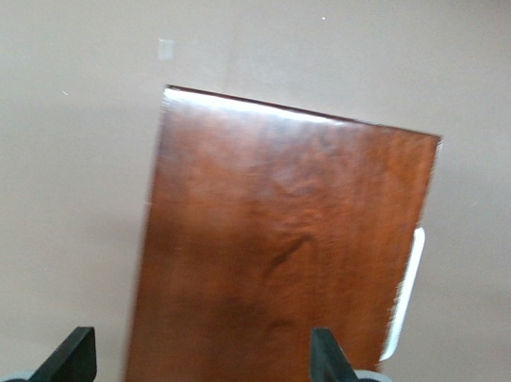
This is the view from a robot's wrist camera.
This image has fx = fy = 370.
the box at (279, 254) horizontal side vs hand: Right
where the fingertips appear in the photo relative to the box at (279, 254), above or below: Below
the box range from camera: 35 cm
